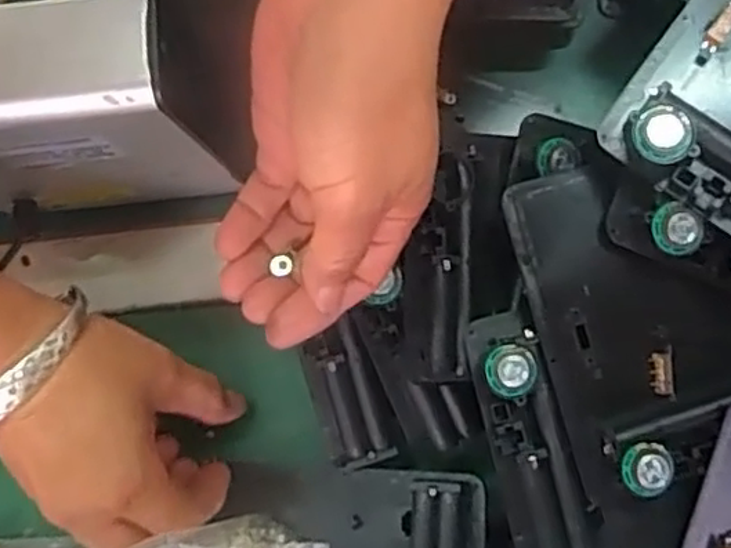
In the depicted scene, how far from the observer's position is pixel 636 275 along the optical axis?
13.35 inches

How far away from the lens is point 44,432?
1.072 ft

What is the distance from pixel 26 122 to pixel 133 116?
0.124 ft

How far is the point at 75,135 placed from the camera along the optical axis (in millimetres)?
316

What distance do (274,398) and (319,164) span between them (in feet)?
0.604

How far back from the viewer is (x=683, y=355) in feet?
1.108

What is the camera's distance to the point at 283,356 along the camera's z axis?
42.1 cm

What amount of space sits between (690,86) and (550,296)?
0.099m

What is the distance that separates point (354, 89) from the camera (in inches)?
9.98

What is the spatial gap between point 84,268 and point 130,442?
116 mm

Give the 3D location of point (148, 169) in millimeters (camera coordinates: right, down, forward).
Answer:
(-93, -46, 371)

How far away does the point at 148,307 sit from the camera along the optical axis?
0.431 meters

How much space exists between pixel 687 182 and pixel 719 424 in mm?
98

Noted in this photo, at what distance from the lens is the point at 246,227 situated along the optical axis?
0.338 meters

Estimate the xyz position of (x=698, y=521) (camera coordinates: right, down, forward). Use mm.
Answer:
(134, 99, 336)

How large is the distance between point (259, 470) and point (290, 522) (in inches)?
1.17

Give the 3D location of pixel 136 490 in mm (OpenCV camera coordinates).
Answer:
(-89, 84, 344)

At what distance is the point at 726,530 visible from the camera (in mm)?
332
